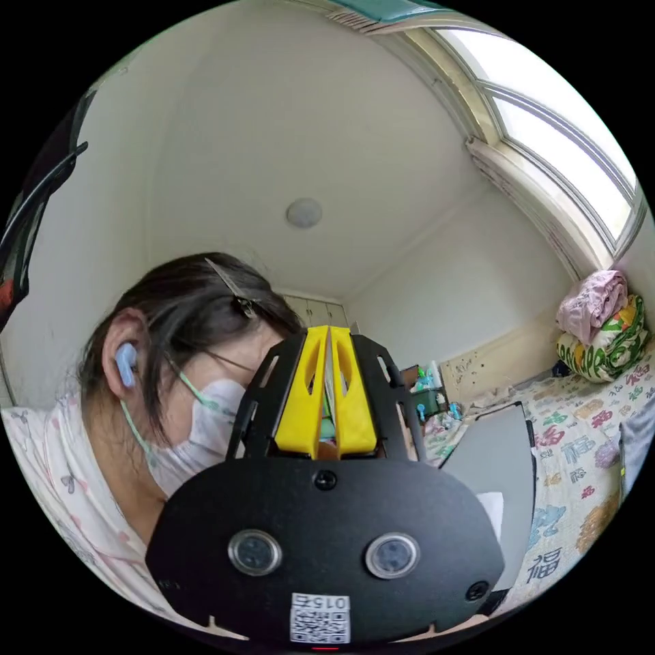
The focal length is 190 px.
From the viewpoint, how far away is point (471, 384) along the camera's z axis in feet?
10.39

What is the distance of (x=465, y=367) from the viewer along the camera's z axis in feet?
11.12

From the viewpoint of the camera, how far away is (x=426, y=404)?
3494 millimetres
